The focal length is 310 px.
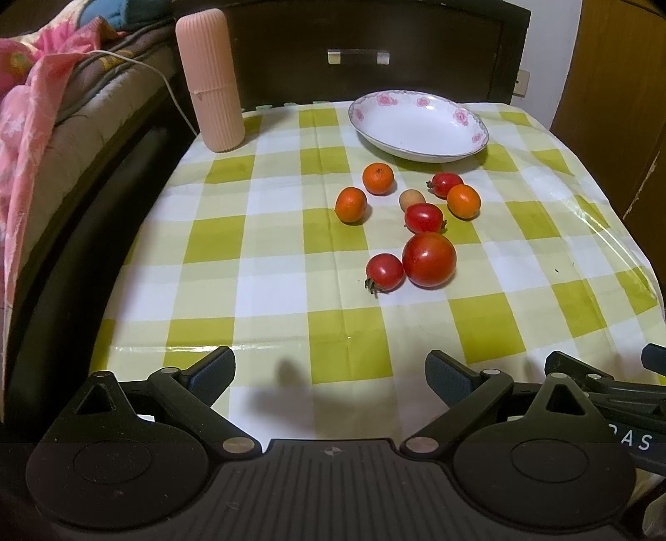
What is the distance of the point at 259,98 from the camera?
1.427 ft

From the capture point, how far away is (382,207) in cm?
30.5

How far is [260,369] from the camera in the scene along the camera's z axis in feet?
0.69

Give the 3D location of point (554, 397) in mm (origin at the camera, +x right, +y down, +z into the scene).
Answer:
(68, 35, 73)

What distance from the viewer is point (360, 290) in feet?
0.82

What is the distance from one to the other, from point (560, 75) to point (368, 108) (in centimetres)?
86.8

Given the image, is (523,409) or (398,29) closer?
(523,409)

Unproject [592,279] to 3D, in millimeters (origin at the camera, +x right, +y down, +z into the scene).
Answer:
(274, -3, 244)

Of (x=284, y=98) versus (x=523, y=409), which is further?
(x=284, y=98)

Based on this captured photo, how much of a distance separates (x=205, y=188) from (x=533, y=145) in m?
0.47

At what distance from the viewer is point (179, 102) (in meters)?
0.36

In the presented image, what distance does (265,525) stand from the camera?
0.127 ft

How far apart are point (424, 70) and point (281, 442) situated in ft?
1.72

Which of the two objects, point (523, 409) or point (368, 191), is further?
point (368, 191)

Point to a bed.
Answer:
(63, 125)

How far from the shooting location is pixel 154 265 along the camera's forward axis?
0.850 feet

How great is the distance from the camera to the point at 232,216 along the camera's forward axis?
11.71 inches

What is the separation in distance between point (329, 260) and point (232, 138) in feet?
0.75
